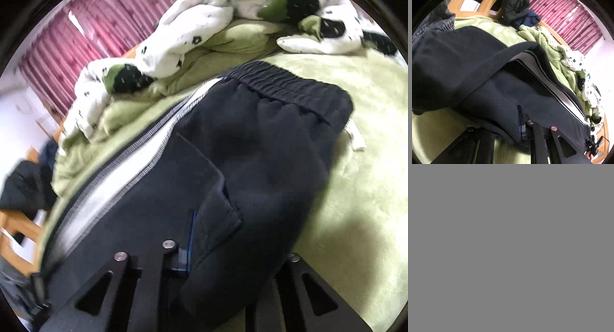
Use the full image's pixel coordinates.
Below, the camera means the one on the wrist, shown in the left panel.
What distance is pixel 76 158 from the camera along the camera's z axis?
1.549 ft

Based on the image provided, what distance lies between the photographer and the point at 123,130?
455 mm

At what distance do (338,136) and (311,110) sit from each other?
0.123ft

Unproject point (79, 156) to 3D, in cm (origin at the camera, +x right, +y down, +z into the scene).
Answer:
(-50.7, -7.1, 47.4)

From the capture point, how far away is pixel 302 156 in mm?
99

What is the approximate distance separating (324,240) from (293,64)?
12.51 inches

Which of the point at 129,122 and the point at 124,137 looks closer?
the point at 124,137

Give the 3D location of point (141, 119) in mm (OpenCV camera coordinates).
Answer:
(-190, -156, 407)

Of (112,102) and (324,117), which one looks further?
(112,102)

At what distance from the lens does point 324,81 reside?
15.3 centimetres

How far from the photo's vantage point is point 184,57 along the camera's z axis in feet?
1.044

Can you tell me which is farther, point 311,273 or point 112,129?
point 112,129

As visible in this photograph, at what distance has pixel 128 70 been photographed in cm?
36.2

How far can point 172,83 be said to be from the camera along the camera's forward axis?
1.265 feet

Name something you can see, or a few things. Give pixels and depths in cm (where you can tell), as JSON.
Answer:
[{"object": "pants", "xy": [268, 158]}, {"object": "white drawstring", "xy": [357, 138]}, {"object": "bed", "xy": [178, 46], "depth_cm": 26.6}]

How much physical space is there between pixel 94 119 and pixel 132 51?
0.436 m

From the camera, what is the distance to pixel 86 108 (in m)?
0.392

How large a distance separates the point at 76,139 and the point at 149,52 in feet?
1.505
